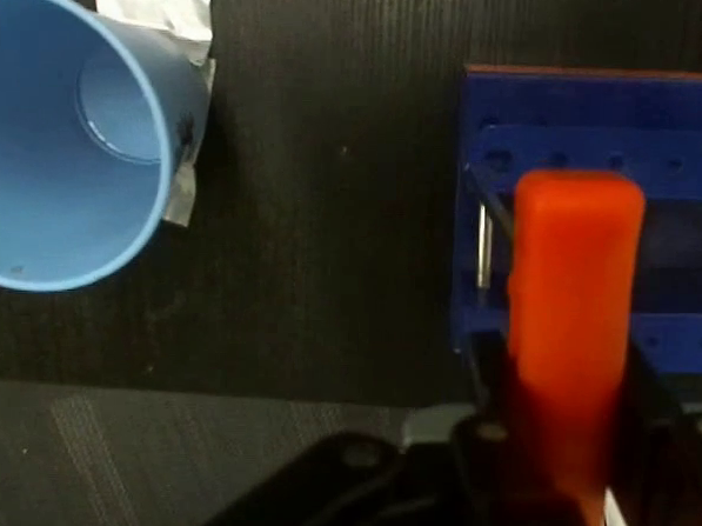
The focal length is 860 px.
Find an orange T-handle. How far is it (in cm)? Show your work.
Pixel: (580, 208)
Opposite edges: (508, 344), (626, 357)
Apparent size = √((626 - 508)² + (357 - 344)²) = 119 px
Real size ≈ 2.0 cm
Depth = focal length · real size / apparent size = 860 · 2.0 / 119 = 14.5 cm
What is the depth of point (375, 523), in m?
0.116
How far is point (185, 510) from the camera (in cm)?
151.2
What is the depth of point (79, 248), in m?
0.304
